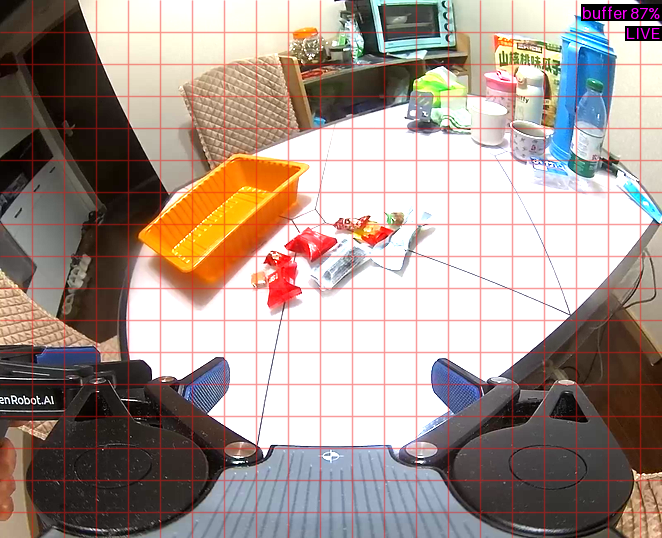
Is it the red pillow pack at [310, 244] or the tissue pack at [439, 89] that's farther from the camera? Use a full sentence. Between the tissue pack at [439, 89] and the red pillow pack at [310, 244], the one that lies farther from the camera is the tissue pack.
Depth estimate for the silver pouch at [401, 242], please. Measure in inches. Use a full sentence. The silver pouch at [401, 242] is at a depth of 16.3 inches.
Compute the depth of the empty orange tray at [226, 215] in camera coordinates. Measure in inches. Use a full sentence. The z-distance from the camera to the empty orange tray at [226, 215] is 22.7 inches.
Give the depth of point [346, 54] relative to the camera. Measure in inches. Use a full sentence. Judging by eye, point [346, 54] is 41.1 inches from the camera.
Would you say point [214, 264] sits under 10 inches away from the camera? nope
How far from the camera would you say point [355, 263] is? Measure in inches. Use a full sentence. The z-distance from the camera to point [355, 263] is 16.2 inches.
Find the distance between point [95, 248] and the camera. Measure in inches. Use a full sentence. In camera coordinates, point [95, 248] has a depth of 84.7 inches.
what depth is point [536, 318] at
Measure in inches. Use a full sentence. The depth of point [536, 318] is 12.8 inches.
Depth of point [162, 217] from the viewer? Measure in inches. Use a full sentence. The camera is separated from point [162, 217] by 20.3 inches.
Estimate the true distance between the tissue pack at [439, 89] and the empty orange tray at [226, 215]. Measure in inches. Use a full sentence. From the tissue pack at [439, 89] to the empty orange tray at [226, 215] it is 24.5 inches.
